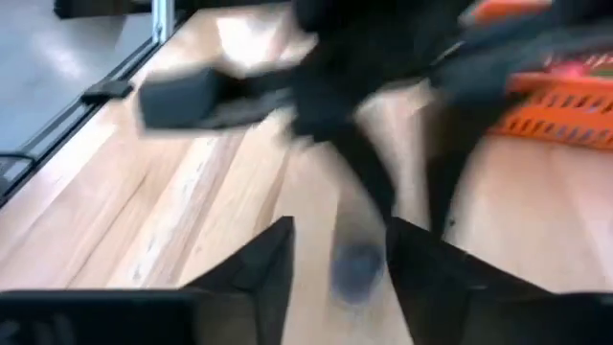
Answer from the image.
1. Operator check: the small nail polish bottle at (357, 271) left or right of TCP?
right
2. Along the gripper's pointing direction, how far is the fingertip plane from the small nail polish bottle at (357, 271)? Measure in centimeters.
approx. 5.1 cm
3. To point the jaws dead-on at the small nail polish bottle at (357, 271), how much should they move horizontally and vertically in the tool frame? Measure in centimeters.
1.7 cm right and 5.8 cm down
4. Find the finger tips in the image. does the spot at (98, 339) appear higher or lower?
lower
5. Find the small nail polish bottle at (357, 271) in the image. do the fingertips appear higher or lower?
higher
